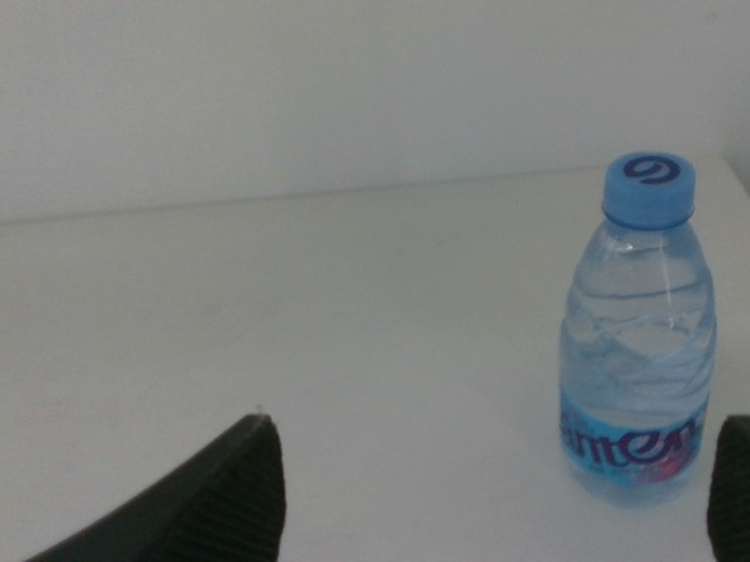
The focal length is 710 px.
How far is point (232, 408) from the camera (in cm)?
40.7
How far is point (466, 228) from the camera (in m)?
0.536
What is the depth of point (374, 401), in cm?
40.3
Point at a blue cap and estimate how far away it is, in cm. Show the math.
Pixel: (649, 203)
Opposite edges: (605, 188), (693, 193)
Apparent size = sqrt((693 - 605)^2 + (193 - 188)^2) = 88 px
Actual size: about 3.0 cm
Depth = focal length * actual size / apparent size = 710 * 3.0 / 88 = 24.2 cm
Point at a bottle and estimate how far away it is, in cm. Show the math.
Pixel: (638, 328)
Opposite edges: (561, 329), (714, 329)
Apparent size = 714 - 561 = 153 px
Actual size: about 6.2 cm
Depth = focal length * actual size / apparent size = 710 * 6.2 / 153 = 28.8 cm
